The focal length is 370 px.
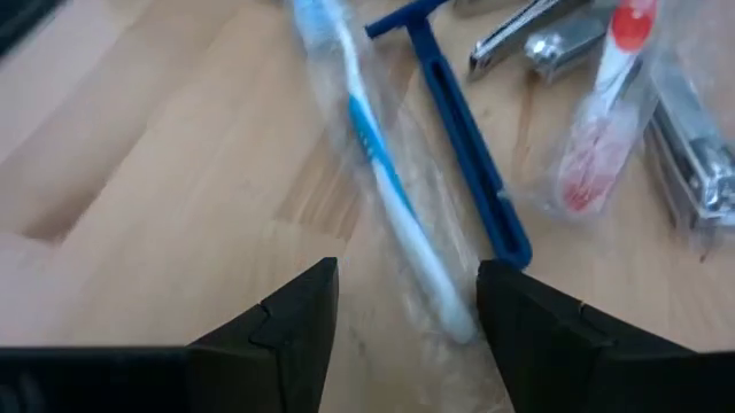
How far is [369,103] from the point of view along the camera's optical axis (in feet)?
0.44

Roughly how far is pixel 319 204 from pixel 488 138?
0.211 feet

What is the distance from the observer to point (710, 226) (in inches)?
4.39

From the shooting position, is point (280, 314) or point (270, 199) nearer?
point (280, 314)

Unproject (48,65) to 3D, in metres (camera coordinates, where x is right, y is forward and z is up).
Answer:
(-0.145, 0.167, 0.065)

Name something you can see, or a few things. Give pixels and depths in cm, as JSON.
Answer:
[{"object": "dark blue razor", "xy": [461, 149], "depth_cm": 12.5}, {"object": "table", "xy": [137, 137], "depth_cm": 14.5}, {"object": "wrapped blue-and-white toothbrush", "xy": [385, 172], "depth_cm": 12.3}]

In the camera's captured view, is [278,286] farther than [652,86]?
No

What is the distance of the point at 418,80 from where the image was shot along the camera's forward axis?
14.8 cm

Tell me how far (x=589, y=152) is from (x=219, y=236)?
0.416 feet

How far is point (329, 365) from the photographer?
0.334ft

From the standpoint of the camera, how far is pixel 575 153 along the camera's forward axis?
126 mm

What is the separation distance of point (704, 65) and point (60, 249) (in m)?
0.24

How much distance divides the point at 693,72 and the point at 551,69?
0.05m

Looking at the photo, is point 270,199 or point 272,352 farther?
point 270,199

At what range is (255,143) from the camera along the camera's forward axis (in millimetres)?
139

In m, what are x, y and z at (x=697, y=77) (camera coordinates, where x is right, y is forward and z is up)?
(0.123, 0.139, 0.050)

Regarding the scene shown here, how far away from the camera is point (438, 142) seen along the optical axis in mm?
134

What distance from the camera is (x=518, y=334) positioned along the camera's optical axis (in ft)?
0.27
